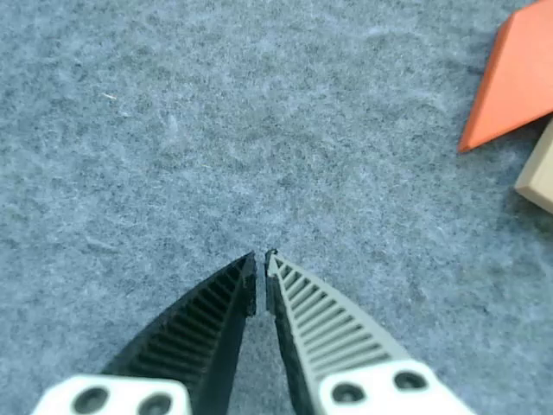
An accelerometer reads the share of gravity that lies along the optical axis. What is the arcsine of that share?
85 degrees
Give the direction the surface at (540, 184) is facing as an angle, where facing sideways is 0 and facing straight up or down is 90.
87 degrees
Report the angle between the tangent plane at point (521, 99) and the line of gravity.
81 degrees
